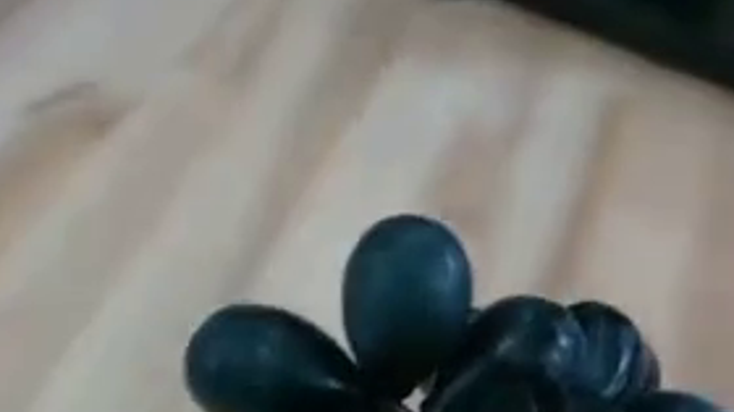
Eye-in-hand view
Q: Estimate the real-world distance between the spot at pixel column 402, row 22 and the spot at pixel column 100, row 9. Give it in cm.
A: 15 centimetres
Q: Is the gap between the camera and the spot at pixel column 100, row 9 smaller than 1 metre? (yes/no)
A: yes
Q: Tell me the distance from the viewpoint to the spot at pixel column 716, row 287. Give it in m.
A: 0.39 metres
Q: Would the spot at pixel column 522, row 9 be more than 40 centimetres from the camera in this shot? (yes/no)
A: yes
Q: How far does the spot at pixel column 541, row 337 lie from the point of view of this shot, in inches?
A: 5 inches
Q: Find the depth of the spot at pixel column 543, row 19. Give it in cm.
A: 51 centimetres
